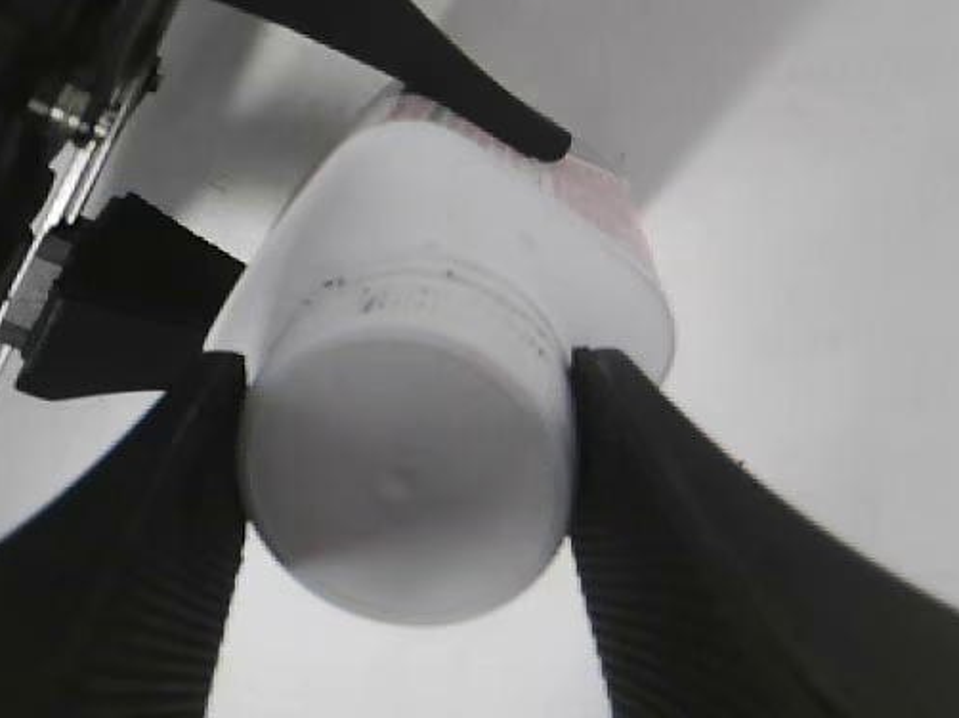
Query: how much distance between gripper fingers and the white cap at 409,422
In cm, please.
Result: 3 centimeters
